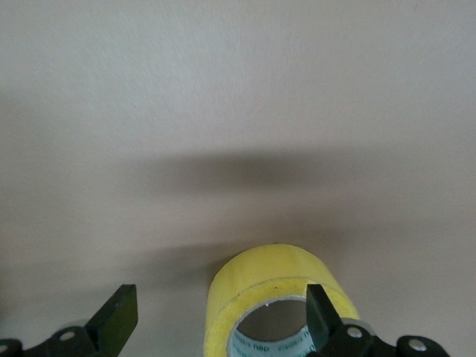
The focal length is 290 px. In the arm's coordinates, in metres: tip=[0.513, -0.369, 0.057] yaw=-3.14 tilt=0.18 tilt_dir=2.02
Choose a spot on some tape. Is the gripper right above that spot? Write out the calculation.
Tape: at (266, 274)
Going straight down, the gripper lands at: (220, 243)
Gap right in the picture ≈ 0.029 m
Gap up in the picture ≈ -0.004 m
Picture right, in the arm's axes = (cos(yaw), sin(yaw)) = (cos(-3.14), sin(-3.14)) = (-1.000, -0.002)
Picture up, in the arm's axes = (-sin(yaw), cos(yaw)) = (0.002, -1.000)
Move = gap right · picture right + gap up · picture up = 0.029 · (-1.000, -0.002) + (-0.004) · (0.002, -1.000) = (-0.029, 0.004) m
Goal = tip + move = (0.513, -0.369) + (-0.029, 0.004) = (0.484, -0.365) m
Length of the move = √((-0.029)² + 0.004²) = 0.029 m
Lined up (within 0.02 m)? 0.029 ≥ 0.02, so no
